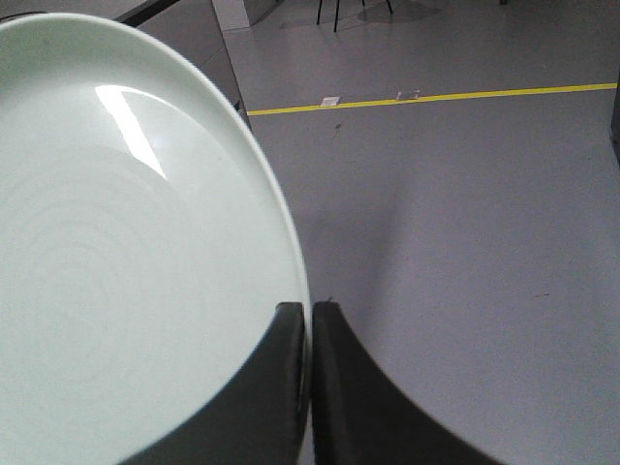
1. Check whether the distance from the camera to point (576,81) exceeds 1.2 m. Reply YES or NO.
YES
